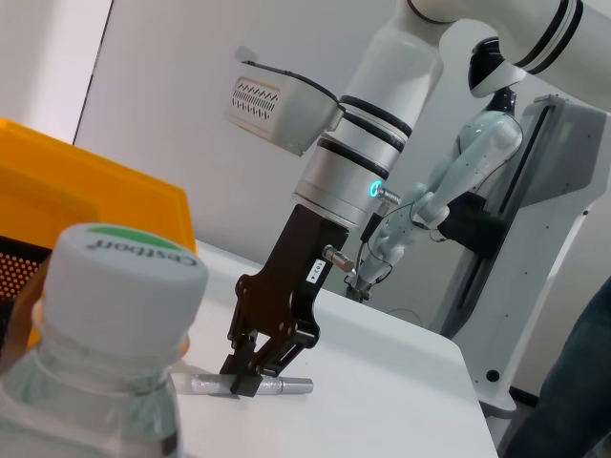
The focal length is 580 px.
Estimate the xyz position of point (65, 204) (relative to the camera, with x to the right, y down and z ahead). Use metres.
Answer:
(-0.147, -0.017, 0.371)

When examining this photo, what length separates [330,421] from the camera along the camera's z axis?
17.82 inches

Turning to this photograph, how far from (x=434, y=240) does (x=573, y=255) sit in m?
0.790

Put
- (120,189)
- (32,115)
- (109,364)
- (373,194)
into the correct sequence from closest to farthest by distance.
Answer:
(109,364) → (373,194) → (120,189) → (32,115)

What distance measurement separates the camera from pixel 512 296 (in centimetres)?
192.6

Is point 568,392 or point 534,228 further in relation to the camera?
point 534,228

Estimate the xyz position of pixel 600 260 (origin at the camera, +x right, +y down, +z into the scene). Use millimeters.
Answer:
(1273, 121, 2475)

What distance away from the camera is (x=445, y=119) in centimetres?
224.6

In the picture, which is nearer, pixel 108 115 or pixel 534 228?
pixel 108 115

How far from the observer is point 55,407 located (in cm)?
11.7

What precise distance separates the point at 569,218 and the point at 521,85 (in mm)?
657

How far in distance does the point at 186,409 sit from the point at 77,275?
0.312m

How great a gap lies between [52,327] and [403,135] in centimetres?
34.2

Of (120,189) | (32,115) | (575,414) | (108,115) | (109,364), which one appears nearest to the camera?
(109,364)

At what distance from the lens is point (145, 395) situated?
0.126 m

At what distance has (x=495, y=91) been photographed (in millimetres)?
1944

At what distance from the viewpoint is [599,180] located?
1.815 metres

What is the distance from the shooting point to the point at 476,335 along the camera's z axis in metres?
1.983

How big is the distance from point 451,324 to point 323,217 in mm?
1753

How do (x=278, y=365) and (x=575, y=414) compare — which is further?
(x=575, y=414)

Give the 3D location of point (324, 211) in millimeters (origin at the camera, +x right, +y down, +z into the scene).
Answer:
(18, -14, 405)

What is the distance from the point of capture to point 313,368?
0.536 m

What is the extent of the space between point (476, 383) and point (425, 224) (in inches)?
23.28
